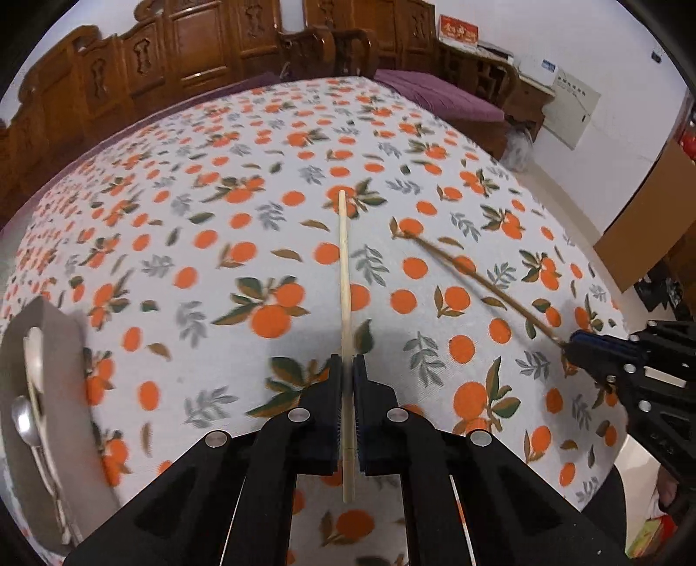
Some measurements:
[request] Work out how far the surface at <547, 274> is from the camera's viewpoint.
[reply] 21.4 cm
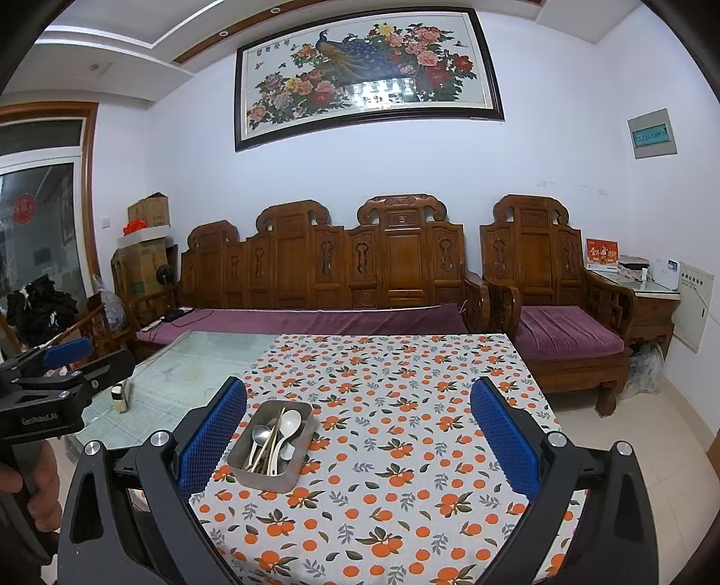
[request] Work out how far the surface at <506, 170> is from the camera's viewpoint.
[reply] 134.9 cm
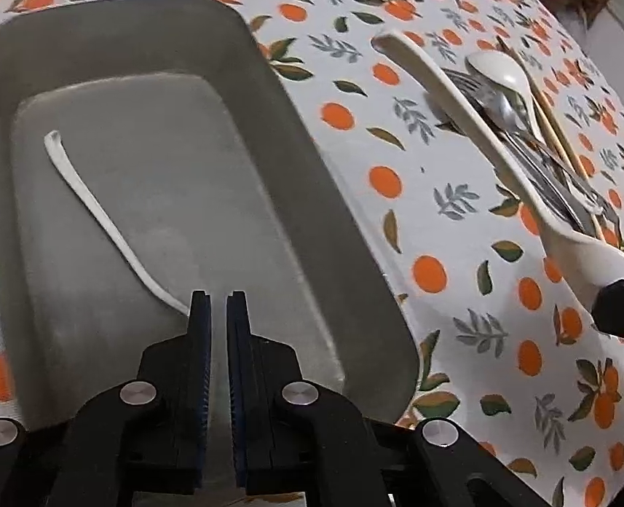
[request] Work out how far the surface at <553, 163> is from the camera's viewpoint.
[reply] 31.8 cm
